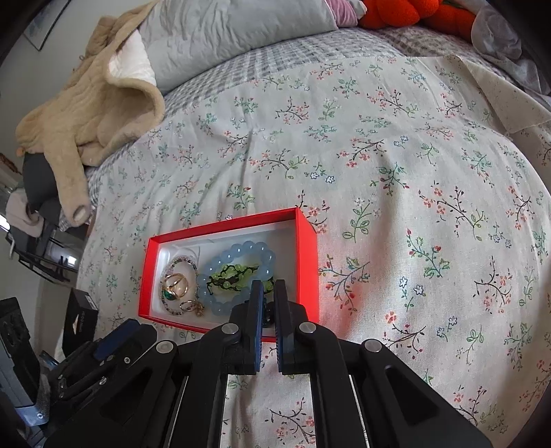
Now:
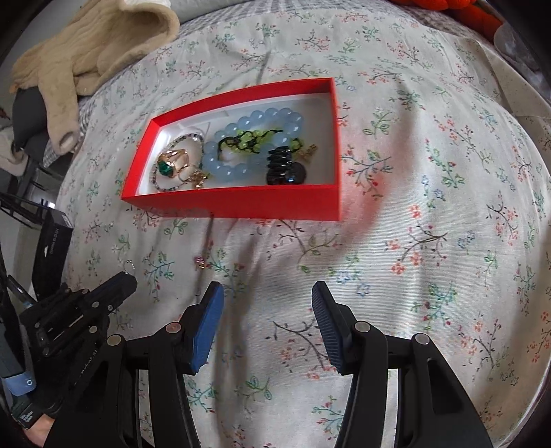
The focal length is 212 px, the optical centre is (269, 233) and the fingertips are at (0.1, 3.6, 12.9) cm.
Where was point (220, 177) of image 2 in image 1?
[214, 311]
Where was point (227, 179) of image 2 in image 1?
[219, 313]
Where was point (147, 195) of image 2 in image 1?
[159, 316]
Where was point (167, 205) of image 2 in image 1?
[178, 323]
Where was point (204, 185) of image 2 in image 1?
[203, 314]
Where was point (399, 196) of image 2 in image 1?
[374, 307]
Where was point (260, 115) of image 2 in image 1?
[239, 249]
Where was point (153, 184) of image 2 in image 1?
[163, 304]
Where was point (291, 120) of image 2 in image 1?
[265, 259]
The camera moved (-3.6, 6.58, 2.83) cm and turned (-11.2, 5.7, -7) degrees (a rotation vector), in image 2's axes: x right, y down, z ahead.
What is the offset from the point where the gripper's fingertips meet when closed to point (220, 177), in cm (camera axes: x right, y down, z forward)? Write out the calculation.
Same point in image 1: (214, 311)
Lens distortion: too large to triangulate
Depth ≈ 14.5 cm
Right of the camera ≈ -3.5 cm
Down from the camera ≈ -4.0 cm
From the fingertips = (right, down, depth) - fingertips = (-3.5, -4.0, 14.5) - (0.1, 3.6, 12.9) = (-3.6, -7.6, 1.6) cm
Would the fingertips close on that exact spot? no
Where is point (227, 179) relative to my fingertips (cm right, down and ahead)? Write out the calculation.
Same point in image 1: (219, 313)
Lens distortion: too large to triangulate
Depth ≈ 14.3 cm
Right of the camera ≈ -2.9 cm
Down from the camera ≈ -3.8 cm
From the fingertips = (right, down, depth) - fingertips = (-2.9, -3.8, 14.3) - (0.1, 3.6, 12.9) = (-3.0, -7.4, 1.4) cm
Would the fingertips close on that exact spot? no
